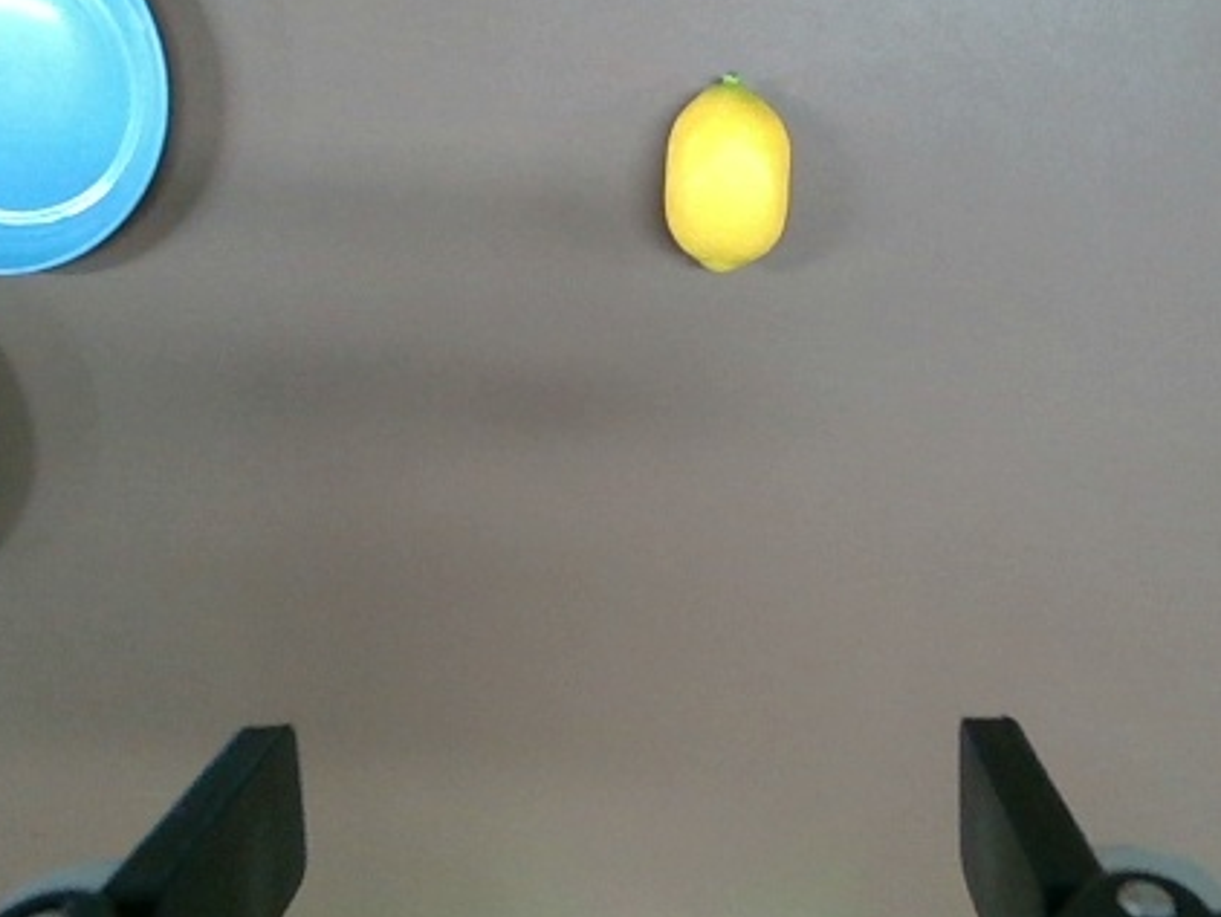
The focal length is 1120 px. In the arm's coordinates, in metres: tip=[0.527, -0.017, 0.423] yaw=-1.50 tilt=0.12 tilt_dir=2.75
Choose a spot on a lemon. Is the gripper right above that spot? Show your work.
Lemon: pixel (730, 143)
Where the gripper would land: (720, 270)
Offset right in the picture ≈ 0.005 m
Offset up in the picture ≈ 0.063 m
Picture right, in the arm's axes = (cos(yaw), sin(yaw)) = (cos(-1.50), sin(-1.50)) = (0.071, -0.997)
Picture up, in the arm's axes = (-sin(yaw), cos(yaw)) = (0.997, 0.071)
Move = offset right × picture right + offset up × picture up = 0.005 × (0.071, -0.997) + 0.063 × (0.997, 0.071) = (0.063, -0.001) m
New position = tip + move = (0.527, -0.017) + (0.063, -0.001) = (0.590, -0.018) m
Length of the move = √(0.063² + (-0.001)²) = 0.063 m
Lined up (within 0.02 m)? 0.063 ≥ 0.02, so no
